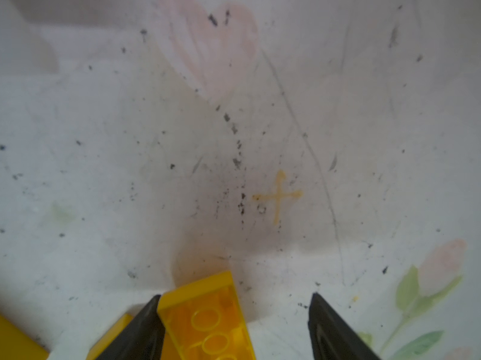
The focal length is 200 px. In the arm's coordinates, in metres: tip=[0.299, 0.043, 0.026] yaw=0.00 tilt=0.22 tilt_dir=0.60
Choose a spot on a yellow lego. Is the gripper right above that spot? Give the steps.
Yellow lego: pixel (199, 310)
Where the gripper would land: (238, 301)
Error right in the image ≈ -0.018 m
Error up in the image ≈ 0.007 m (measured parallel to the ground, though from here the point appears below the landing spot)
Image right, in the arm's axes = (cos(yaw), sin(yaw)) = (cos(0.00), sin(0.00)) = (1.000, 0.000)
Image up, in the arm's axes = (-sin(yaw), cos(yaw)) = (0.000, 1.000)
Move = error right * image right + error up * image up = -0.018 * (1.000, 0.000) + 0.007 * (0.000, 1.000) = (-0.018, 0.007) m
Goal = tip + move = (0.299, 0.043) + (-0.018, 0.007) = (0.281, 0.050) m
Length of the move = sqrt((-0.018)^2 + 0.007^2) = 0.019 m
Lined up (within 0.02 m)? 0.019 < 0.02, so yes
